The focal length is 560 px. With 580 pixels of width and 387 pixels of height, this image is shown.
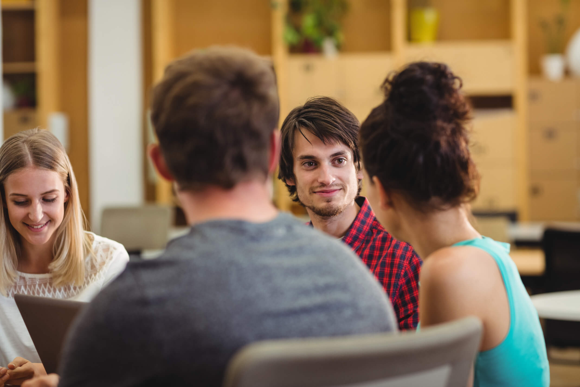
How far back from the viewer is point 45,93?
572 centimetres

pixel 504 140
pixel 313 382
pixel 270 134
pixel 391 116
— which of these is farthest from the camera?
pixel 504 140

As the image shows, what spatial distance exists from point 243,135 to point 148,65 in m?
5.63

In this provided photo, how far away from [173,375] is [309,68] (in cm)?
506

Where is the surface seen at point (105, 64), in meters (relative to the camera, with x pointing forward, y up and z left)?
(5.75, 1.32, 1.89)

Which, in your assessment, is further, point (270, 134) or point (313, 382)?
point (270, 134)

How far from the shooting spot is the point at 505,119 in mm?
5336

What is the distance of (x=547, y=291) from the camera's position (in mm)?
3037

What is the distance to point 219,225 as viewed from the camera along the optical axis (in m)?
0.80

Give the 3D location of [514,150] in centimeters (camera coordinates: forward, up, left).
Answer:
(535, 41, -214)

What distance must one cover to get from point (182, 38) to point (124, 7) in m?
0.70

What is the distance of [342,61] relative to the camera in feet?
18.1

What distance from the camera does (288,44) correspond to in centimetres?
555

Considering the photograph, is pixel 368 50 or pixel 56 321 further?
pixel 368 50

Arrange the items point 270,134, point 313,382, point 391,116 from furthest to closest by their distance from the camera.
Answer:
1. point 391,116
2. point 270,134
3. point 313,382

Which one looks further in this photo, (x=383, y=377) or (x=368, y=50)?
(x=368, y=50)

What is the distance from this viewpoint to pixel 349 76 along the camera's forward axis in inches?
217

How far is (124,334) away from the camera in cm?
73

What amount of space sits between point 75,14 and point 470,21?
13.9ft

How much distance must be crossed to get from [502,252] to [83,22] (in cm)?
602

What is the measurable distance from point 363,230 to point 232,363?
1002 millimetres

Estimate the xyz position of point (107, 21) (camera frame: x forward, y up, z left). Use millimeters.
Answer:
(5727, 1761, 1859)

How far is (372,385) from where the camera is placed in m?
0.68
